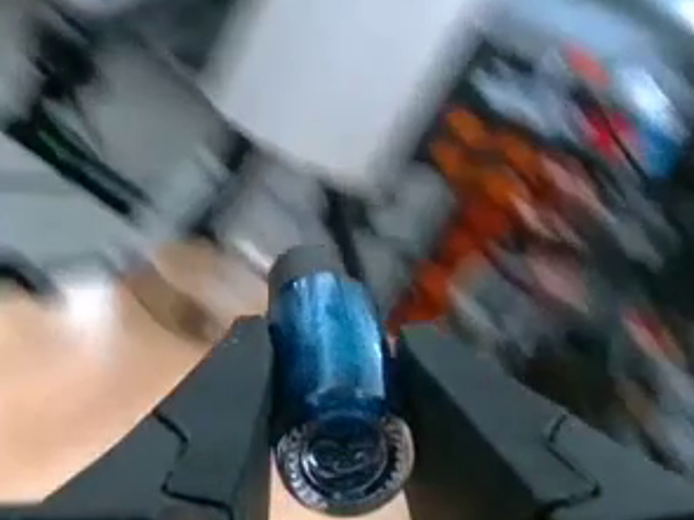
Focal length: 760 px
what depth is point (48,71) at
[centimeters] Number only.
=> 78.2
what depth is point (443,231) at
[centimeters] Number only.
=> 271.5
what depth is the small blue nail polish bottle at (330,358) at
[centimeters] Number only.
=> 9.2
